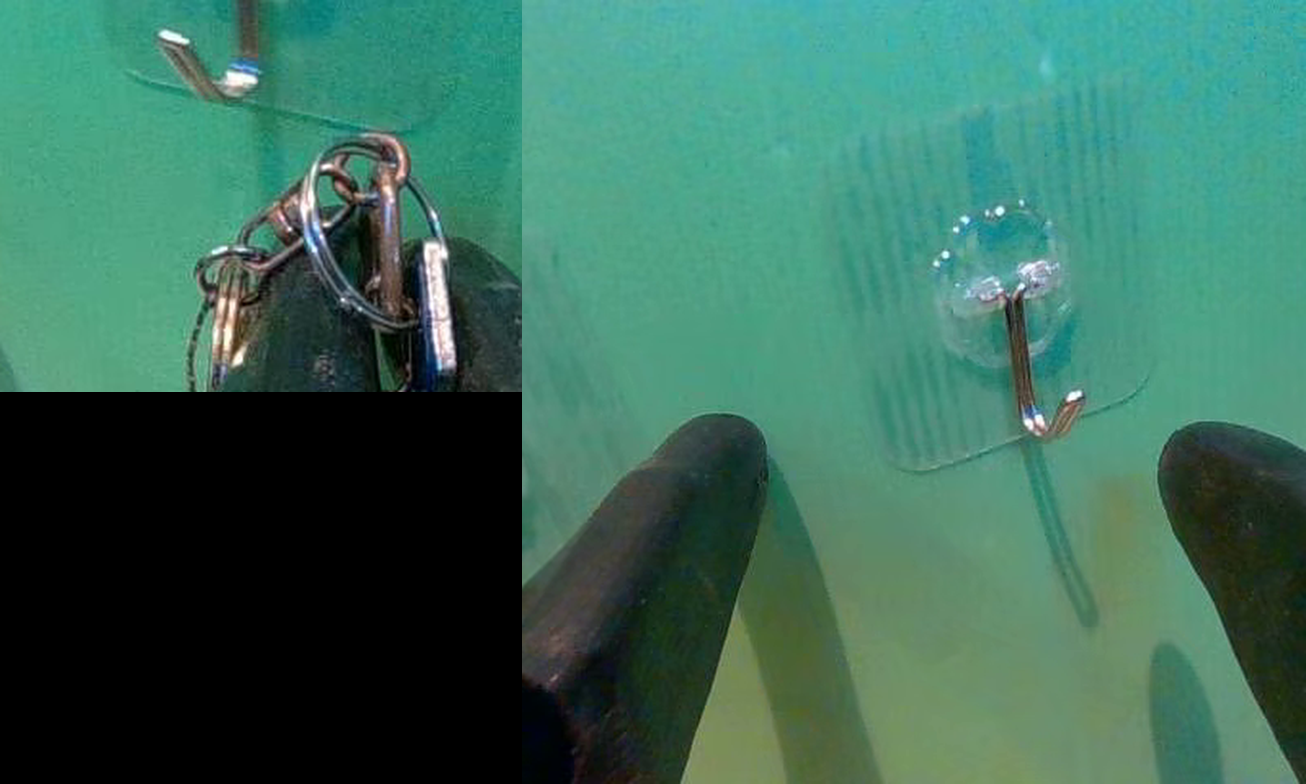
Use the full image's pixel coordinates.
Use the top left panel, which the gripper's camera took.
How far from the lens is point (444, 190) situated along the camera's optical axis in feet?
0.341

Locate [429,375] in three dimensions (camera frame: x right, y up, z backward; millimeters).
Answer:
(17, -18, -76)

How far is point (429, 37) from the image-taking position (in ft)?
0.322

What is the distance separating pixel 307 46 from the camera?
10.8cm

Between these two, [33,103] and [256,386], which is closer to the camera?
[256,386]

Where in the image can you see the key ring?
[358, 249]

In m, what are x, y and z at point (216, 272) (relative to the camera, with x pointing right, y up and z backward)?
(-0.006, -0.012, -0.118)

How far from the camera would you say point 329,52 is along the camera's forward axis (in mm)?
106

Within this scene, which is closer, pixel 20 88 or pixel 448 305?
pixel 448 305

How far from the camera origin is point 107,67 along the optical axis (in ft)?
0.424

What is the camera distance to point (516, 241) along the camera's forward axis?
0.334 feet

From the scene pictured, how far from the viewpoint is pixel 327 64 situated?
4.20 inches

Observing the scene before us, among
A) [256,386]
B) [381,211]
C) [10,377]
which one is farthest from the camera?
[10,377]

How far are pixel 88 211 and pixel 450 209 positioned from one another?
7.1 centimetres

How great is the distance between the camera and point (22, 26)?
136 mm

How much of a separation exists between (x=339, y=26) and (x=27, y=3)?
58 mm

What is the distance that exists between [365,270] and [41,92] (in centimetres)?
7.5

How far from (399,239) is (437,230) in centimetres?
1.2
